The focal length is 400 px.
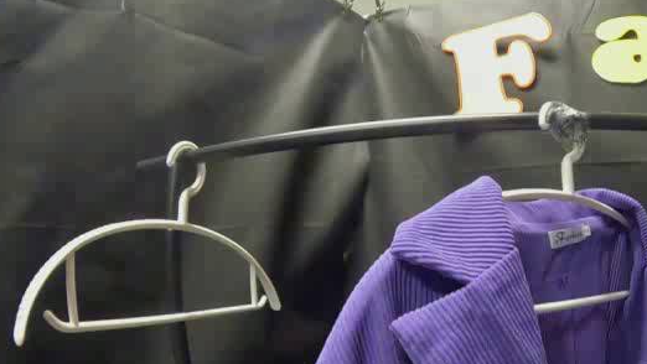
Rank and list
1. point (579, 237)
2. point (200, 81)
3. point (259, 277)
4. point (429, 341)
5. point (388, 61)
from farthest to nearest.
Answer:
point (388, 61)
point (200, 81)
point (259, 277)
point (579, 237)
point (429, 341)

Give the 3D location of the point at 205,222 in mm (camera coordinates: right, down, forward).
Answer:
(-196, 64, 627)

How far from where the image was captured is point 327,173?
2.885 ft

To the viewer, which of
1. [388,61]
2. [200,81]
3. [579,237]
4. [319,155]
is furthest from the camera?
[388,61]

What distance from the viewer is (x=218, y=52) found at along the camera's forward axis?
732mm

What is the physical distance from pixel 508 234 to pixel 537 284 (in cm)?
9.4

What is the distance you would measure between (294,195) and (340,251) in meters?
0.18

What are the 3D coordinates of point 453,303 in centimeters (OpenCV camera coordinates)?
(5.7, 6.3, 16.4)

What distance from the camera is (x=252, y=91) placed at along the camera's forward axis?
0.78 m

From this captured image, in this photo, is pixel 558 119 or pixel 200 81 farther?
pixel 200 81

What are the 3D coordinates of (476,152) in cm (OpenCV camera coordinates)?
(31.8, -7.6, 79.4)

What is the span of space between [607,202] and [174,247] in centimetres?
39.8

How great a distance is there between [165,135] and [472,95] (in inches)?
25.08

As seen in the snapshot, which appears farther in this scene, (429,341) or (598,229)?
(598,229)

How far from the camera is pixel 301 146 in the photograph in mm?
351

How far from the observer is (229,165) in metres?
0.70

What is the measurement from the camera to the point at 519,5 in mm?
865

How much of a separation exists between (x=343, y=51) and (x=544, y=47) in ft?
1.74

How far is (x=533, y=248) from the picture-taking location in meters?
0.24

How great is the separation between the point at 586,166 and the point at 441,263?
622mm

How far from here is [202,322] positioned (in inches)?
22.16

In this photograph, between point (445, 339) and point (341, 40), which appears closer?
point (445, 339)

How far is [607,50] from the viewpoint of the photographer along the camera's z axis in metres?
0.66
